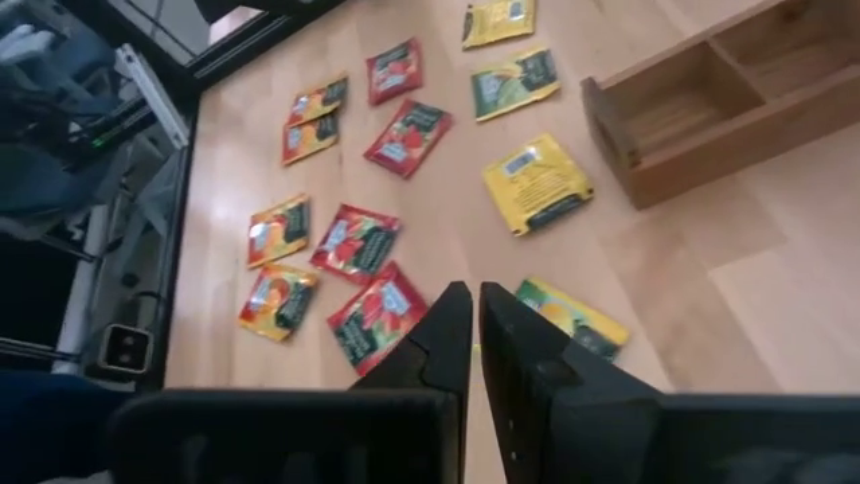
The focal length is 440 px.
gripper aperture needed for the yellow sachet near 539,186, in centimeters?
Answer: 6.5
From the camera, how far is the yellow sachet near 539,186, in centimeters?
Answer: 33.3
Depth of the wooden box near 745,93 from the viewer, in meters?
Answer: 0.261
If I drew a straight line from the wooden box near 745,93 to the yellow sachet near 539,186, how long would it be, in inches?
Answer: 5.4
